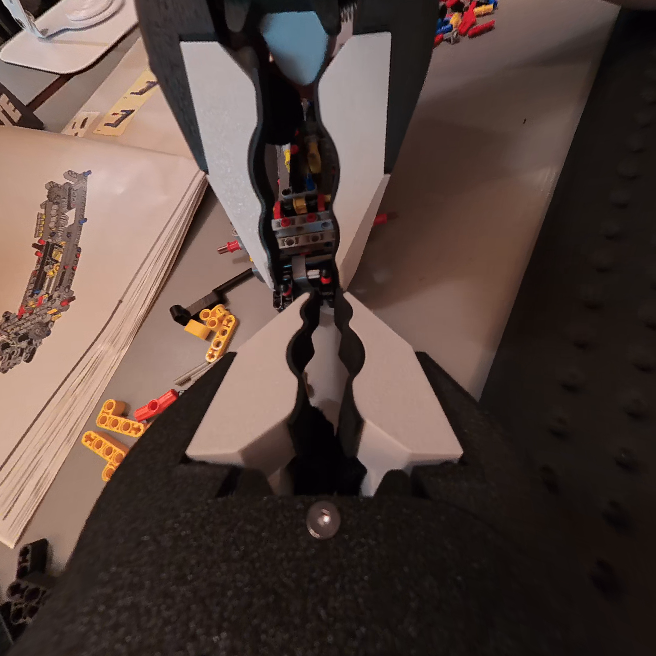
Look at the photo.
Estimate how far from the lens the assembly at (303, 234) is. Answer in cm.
16.8 cm

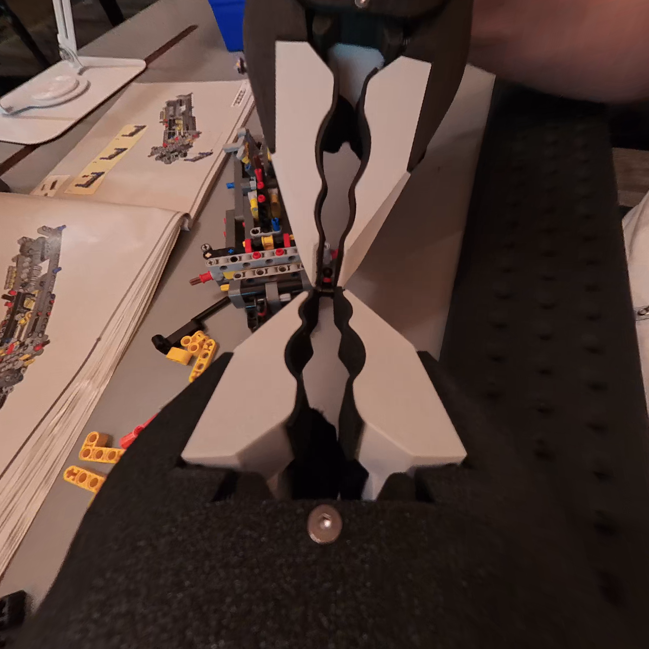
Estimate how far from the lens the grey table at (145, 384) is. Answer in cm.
19.0 cm

